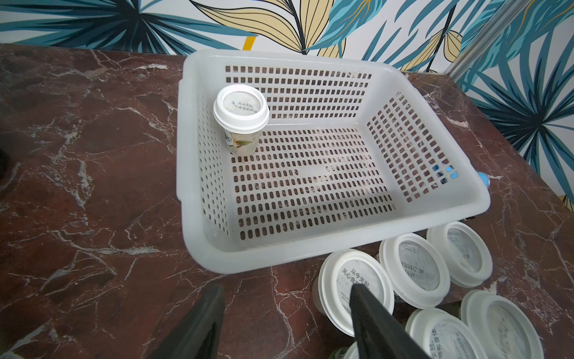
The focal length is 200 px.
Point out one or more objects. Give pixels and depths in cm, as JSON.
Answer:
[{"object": "basket", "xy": [341, 245], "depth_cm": 17.4}]

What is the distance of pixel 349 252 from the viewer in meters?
0.20

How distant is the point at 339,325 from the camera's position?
177 millimetres

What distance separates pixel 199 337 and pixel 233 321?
17.8cm

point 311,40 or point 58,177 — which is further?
point 311,40

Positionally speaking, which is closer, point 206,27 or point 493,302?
point 493,302

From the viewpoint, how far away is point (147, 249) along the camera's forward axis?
23.5cm

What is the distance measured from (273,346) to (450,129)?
575mm

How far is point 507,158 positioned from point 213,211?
67.8 cm

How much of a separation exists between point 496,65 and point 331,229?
28.41 inches

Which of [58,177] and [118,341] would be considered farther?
[58,177]

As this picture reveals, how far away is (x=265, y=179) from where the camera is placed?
12.01 inches

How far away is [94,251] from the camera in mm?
223

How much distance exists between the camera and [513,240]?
362 millimetres

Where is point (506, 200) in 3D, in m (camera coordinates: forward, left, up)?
(0.410, -0.449, -0.042)

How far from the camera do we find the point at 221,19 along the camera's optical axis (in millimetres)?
411

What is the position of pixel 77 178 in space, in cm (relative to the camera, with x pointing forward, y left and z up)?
(25.6, 26.7, 0.0)

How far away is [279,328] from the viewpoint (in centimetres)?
22.5
